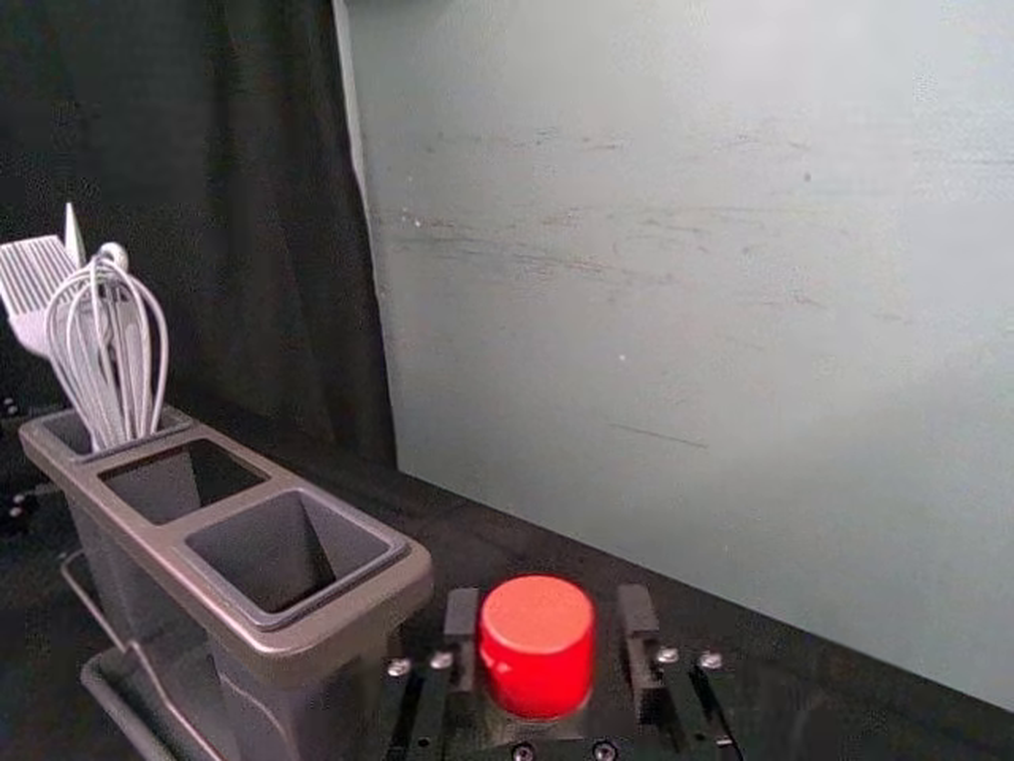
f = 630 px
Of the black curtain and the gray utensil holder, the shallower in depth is the gray utensil holder.
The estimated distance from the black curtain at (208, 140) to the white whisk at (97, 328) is 624 millimeters.
